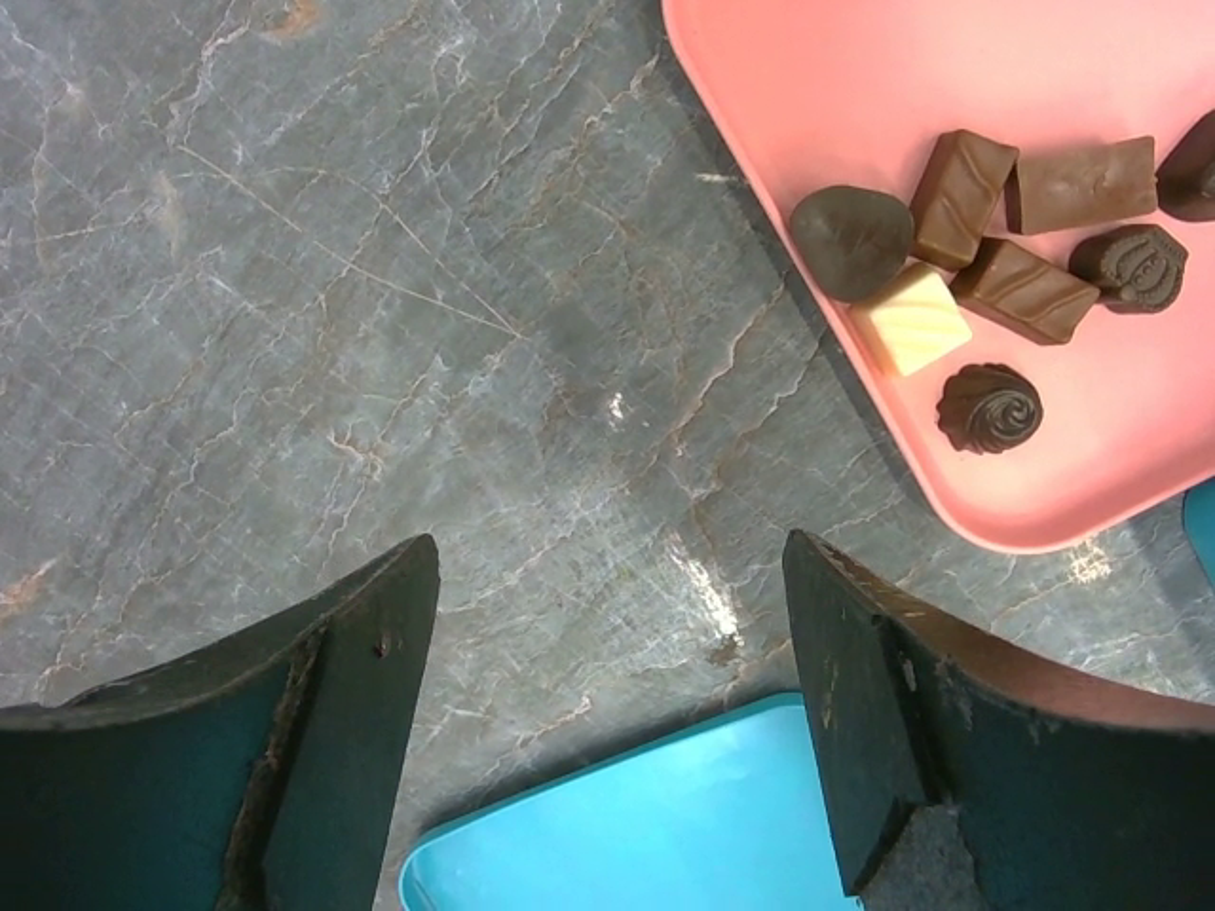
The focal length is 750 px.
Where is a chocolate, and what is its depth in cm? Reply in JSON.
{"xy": [849, 232], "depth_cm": 21.0}
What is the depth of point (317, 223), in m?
0.24
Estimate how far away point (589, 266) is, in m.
0.24
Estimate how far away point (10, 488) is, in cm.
27.7
